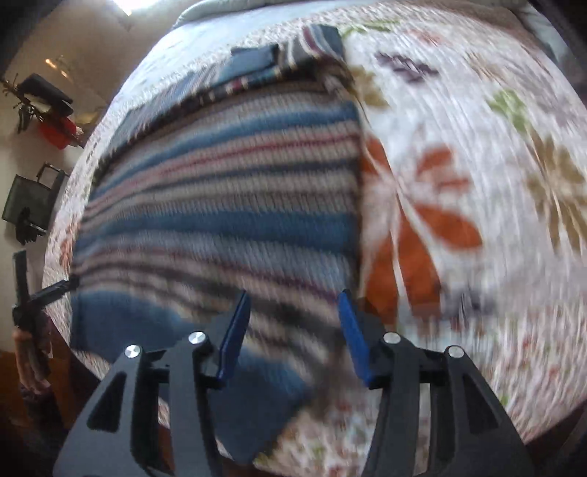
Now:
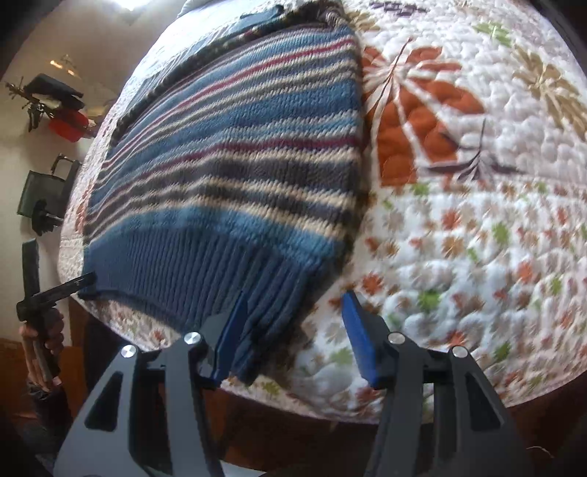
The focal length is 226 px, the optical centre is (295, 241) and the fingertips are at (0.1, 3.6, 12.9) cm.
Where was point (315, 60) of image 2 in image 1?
[311, 156]
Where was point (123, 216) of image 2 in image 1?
[111, 284]
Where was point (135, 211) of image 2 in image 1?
[123, 287]
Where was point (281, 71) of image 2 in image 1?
[272, 160]
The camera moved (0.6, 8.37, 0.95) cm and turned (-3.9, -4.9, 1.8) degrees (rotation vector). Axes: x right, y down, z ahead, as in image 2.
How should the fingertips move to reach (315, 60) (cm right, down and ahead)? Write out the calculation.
In image 1: (311, 156)
Lens distortion: too large to triangulate
Estimated depth: about 15.1 cm
Right of the camera: about 1.8 cm
Down from the camera: about -15.9 cm
From the fingertips = (right, down, depth) - fingertips = (1.8, -15.9, 15.1) - (0.1, 3.6, 12.9) = (1.7, -19.5, 2.2) cm
If I closed now, would that point be between the fingertips? no
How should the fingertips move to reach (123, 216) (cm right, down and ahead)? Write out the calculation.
In image 1: (111, 284)
Lens distortion: too large to triangulate
Estimated depth: about 23.9 cm
Right of the camera: about -23.3 cm
Down from the camera: about -3.3 cm
From the fingertips = (right, down, depth) - fingertips = (-23.3, -3.3, 23.9) - (0.1, 3.6, 12.9) = (-23.4, -6.9, 11.0) cm
If I closed now, would that point be between the fingertips? no
